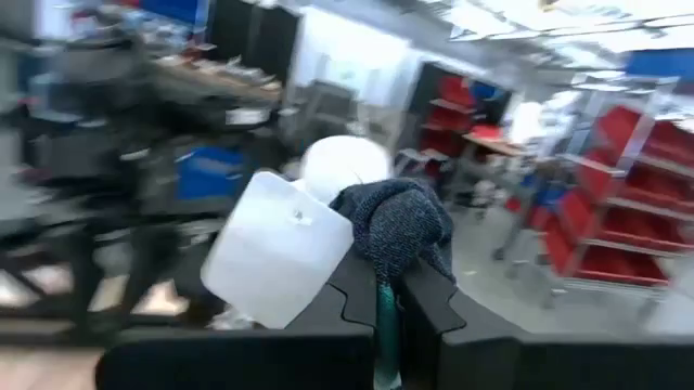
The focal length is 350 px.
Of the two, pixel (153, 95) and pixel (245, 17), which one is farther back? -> Pixel (245, 17).
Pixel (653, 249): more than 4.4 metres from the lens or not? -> No.
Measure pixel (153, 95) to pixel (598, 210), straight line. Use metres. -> 2.92 metres.
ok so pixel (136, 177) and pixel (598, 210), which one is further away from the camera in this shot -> Pixel (598, 210).
